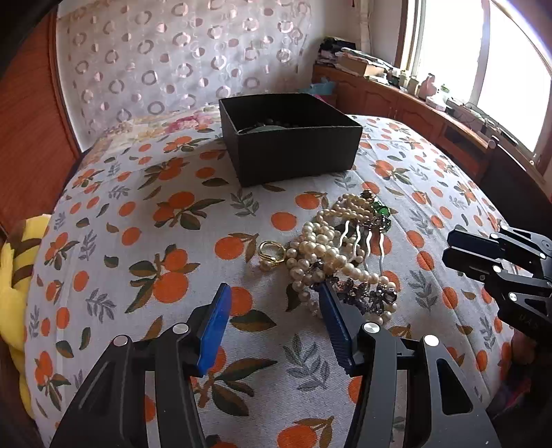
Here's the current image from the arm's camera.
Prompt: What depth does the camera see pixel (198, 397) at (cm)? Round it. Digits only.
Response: 9

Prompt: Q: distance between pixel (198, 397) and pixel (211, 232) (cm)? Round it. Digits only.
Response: 12

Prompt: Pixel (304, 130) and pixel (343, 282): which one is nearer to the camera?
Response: pixel (343, 282)

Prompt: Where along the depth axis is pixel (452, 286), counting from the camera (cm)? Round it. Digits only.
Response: 14

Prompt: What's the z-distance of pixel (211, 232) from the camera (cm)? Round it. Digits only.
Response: 16

